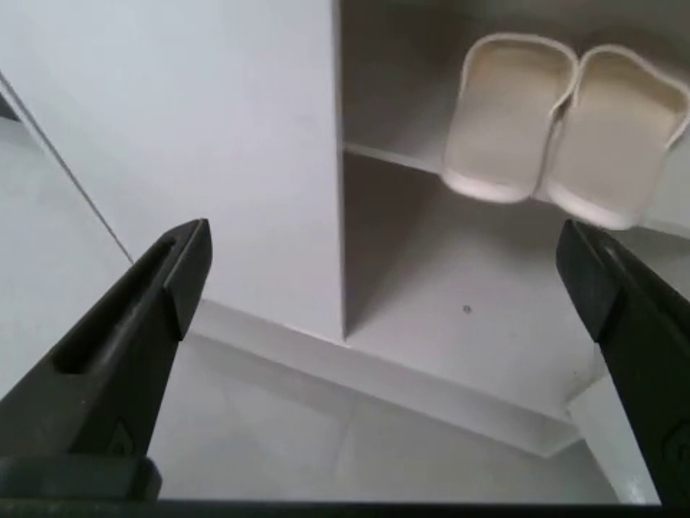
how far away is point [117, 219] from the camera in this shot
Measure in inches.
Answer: 18.4 inches
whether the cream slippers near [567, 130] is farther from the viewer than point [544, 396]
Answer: Nope
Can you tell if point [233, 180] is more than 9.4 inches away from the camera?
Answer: Yep
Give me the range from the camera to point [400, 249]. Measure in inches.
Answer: 22.8 inches
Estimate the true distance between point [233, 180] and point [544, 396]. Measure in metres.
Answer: 0.382 metres
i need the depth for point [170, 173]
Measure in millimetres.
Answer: 369 millimetres
